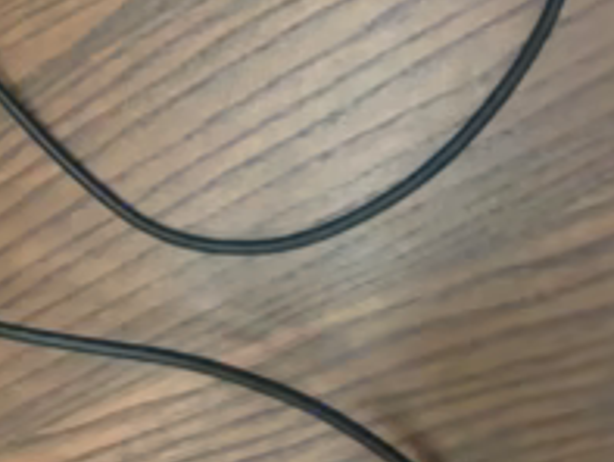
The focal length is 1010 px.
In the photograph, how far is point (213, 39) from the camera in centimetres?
32.6

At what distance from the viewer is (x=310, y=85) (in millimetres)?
323

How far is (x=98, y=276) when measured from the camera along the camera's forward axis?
328 mm

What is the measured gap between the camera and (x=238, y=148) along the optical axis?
32.5 centimetres

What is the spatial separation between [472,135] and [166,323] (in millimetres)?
110

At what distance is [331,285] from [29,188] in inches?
4.13

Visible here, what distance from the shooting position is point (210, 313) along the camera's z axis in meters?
0.325

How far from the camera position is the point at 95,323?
328 millimetres

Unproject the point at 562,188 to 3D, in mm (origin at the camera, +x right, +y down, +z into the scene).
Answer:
(72, -12, 316)

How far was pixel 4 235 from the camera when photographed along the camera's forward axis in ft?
1.087

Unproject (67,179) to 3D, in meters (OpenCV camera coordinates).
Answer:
(-0.080, -0.017, 0.330)

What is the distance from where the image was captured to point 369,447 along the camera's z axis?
1.049 feet

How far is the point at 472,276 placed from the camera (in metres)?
0.318

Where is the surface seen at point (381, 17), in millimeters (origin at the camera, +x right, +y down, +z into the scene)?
(21, -65, 322)

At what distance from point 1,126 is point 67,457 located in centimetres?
11.4

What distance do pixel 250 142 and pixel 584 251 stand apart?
10.4cm

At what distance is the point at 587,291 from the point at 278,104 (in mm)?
107

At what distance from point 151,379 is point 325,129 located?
0.318 feet
